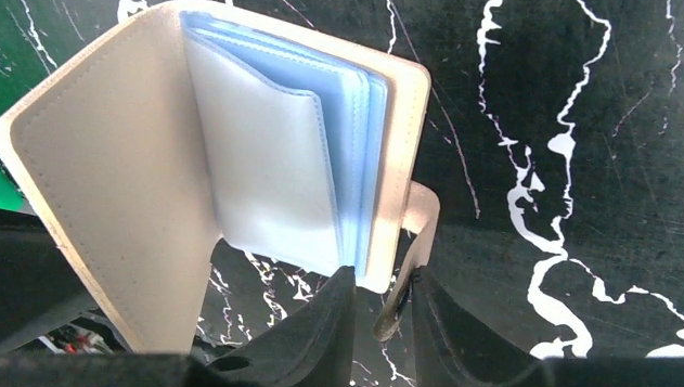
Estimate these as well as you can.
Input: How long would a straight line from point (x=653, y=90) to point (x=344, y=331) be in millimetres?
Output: 95 mm
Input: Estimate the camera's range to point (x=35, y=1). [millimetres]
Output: 191 mm
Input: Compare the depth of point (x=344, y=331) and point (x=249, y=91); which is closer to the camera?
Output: Point (x=344, y=331)
